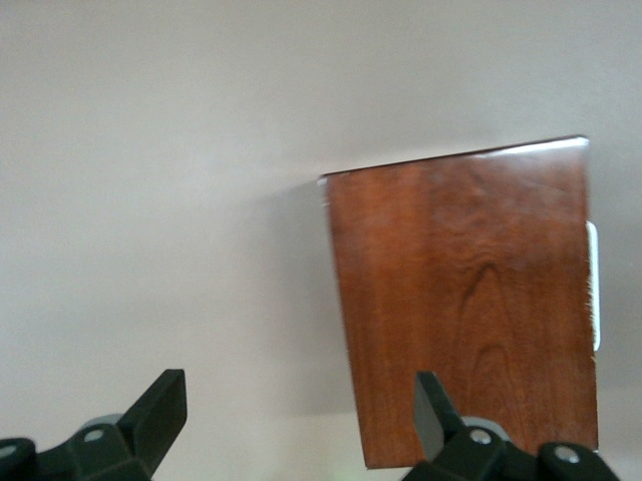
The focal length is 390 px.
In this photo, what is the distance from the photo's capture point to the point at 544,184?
0.379 m

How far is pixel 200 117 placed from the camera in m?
0.607

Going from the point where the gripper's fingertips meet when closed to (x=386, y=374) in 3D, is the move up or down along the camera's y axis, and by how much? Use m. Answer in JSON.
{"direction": "down", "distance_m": 0.081}

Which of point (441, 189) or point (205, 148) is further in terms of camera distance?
point (205, 148)

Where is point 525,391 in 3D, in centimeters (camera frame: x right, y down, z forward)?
(21.8, 15.9, 41.8)

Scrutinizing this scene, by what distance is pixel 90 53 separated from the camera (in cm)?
60.6

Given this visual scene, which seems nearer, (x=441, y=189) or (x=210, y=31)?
(x=441, y=189)

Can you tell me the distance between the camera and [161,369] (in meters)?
0.692

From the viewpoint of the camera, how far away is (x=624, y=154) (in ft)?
1.839

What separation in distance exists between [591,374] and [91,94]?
0.785m

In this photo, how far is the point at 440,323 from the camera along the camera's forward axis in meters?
0.412

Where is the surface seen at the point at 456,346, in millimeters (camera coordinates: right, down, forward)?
(142, 109, 415)

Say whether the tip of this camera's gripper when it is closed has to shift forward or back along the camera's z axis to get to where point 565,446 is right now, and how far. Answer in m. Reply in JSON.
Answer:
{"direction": "back", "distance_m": 0.068}

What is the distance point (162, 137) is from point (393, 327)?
46.8cm

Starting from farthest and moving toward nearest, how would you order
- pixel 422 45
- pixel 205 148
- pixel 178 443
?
1. pixel 178 443
2. pixel 205 148
3. pixel 422 45

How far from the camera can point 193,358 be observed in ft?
2.238

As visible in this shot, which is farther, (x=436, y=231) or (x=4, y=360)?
(x=4, y=360)

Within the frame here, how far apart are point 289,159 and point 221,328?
308 millimetres

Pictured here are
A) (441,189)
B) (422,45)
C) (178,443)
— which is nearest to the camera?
(441,189)

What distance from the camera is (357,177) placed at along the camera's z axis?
394 millimetres

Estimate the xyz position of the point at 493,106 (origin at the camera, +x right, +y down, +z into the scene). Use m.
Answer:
(0.247, -0.202, 0.564)

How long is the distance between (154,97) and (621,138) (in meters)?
0.703

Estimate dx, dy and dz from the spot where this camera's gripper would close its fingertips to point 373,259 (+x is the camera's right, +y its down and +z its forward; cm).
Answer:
(6.2, -4.7, 24.2)

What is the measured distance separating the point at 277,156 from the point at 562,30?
443 millimetres

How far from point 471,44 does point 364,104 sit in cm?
17.2

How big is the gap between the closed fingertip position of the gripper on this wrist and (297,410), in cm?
56.7

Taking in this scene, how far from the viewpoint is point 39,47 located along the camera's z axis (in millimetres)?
612
